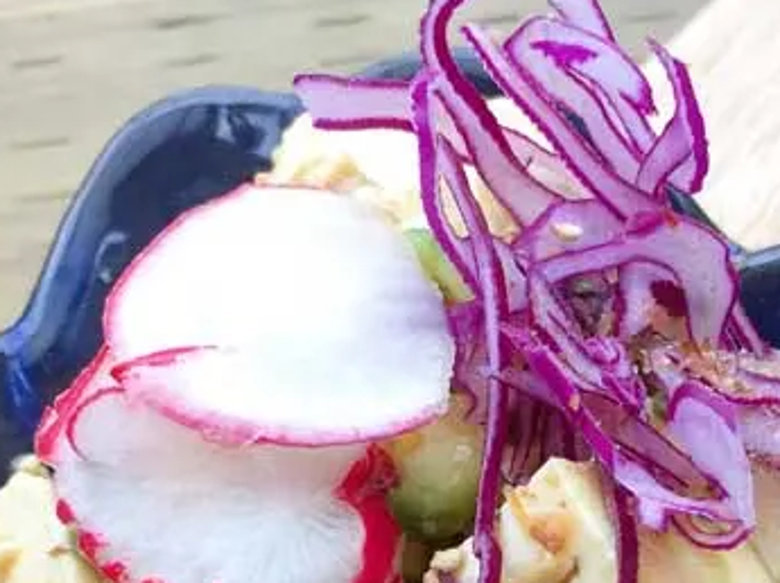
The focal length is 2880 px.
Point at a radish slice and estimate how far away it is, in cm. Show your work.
Location: (222, 518)
Opposite edges: (41, 450), (394, 581)
Size in the image = sqrt((394 - 41)^2 + (581 - 450)^2) = 377 px
Physical size: about 3.3 cm
Depth = focal length * physical size / size in the image = 2880 * 3.3 / 377 = 25.2 cm
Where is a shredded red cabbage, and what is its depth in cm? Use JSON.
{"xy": [622, 303], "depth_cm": 26.4}
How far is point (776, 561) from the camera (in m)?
0.259
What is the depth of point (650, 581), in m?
0.248
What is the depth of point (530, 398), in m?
0.261
